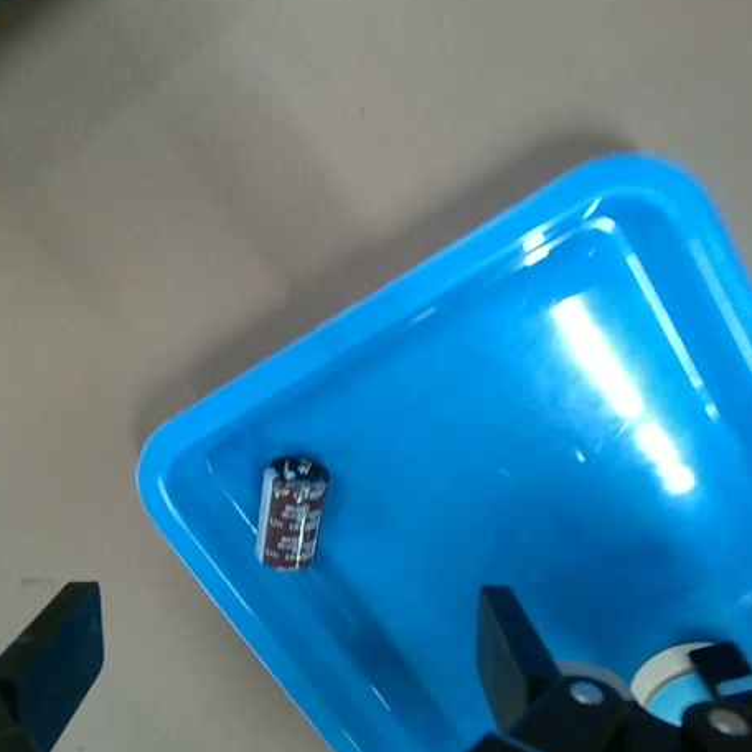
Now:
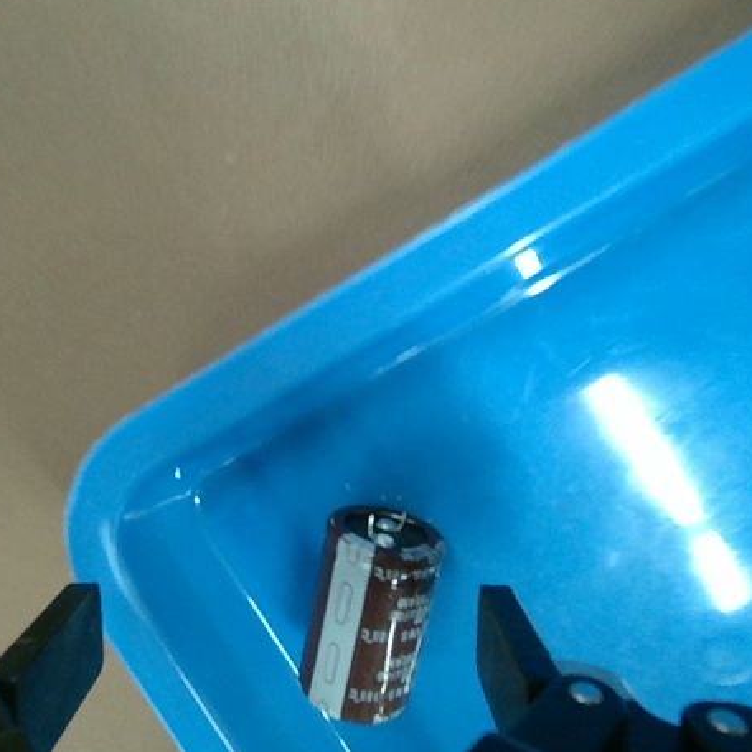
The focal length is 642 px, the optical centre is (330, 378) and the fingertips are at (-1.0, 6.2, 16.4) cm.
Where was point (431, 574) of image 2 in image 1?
[314, 495]
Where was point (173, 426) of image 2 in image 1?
[194, 427]
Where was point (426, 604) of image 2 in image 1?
[315, 509]
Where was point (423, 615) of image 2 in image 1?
[315, 515]
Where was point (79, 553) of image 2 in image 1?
[146, 492]
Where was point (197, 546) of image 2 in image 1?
[208, 484]
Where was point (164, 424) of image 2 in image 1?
[187, 424]
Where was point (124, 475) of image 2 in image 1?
[167, 452]
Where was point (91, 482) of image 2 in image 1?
[149, 456]
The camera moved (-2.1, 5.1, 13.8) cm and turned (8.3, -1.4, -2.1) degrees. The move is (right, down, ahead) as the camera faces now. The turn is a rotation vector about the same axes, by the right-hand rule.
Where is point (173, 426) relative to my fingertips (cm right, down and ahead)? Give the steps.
Match in image 1: (194, 427)
Lens distortion: small
Corrected for the turn = (194, 427) rotated by (-8.3, 1.4, 2.1) degrees = (204, 517)
Shift in y = 517 - 426 = 91 px
Pixels from centre = 517 - 378 = 139 px
Depth = (focal length * move down - pixels from centre * move ahead) / shift = (642 * 5.1 - 139 * 13.8) / 91 = (3274.2 - 1918.2) / 91 = 1356 / 91 = 14.9 cm
Right of the camera = (x - centre x) * depth / focal length = (173 - 330) * 14.9 / 642 = -3.6 cm
Down from the camera = (y - centre y) * depth / focal length = (426 - 378) * 14.9 / 642 = 1.1 cm
Offset = (right, down, depth) - fingertips = (-3.6, 1.1, 14.9) - (-1.0, 6.2, 16.4) = (-2.6, -5.1, -1.5) cm
Would closing now pinch that exact spot? no
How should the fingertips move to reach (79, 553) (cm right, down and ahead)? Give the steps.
Match in image 1: (146, 492)
Lens distortion: small
Corrected for the turn = (146, 492) rotated by (-8.3, 1.4, 2.1) degrees = (151, 583)
Shift in x = 151 - 79 = 72 px
Pixels from centre = 151 - 330 = -179 px
Depth = (focal length * move right - pixels from centre * move ahead) / shift = (642 * (-2.1) - (-179) * 13.8) / 72 = (-1348.2 - (-2470.2)) / 72 = 1122 / 72 = 15.6 cm
Right of the camera = (x - centre x) * depth / focal length = (79 - 330) * 15.6 / 642 = -6.1 cm
Down from the camera = (y - centre y) * depth / focal length = (553 - 378) * 15.6 / 642 = 4.3 cm
Offset = (right, down, depth) - fingertips = (-6.1, 4.3, 15.6) - (-1.0, 6.2, 16.4) = (-5.1, -1.9, -0.8) cm
Would closing now pinch that exact spot? no
